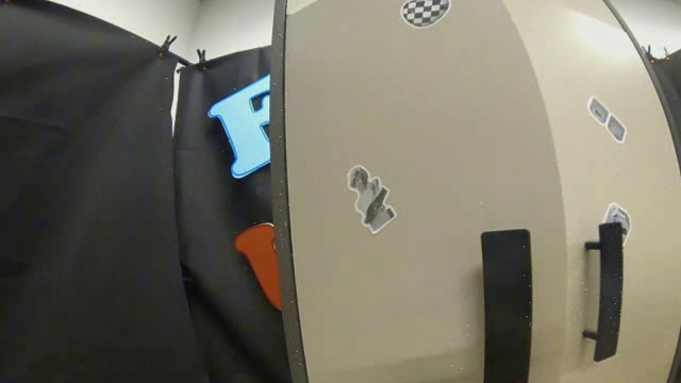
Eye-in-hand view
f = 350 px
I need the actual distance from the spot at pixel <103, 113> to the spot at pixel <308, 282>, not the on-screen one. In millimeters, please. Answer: About 760 mm
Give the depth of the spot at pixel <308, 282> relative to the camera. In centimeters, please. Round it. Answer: About 32 cm
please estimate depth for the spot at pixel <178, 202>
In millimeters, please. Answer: About 938 mm
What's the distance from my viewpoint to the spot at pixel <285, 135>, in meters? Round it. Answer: About 0.36 m
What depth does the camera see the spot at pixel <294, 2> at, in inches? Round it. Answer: About 15 in
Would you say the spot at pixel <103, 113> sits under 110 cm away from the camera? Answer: Yes
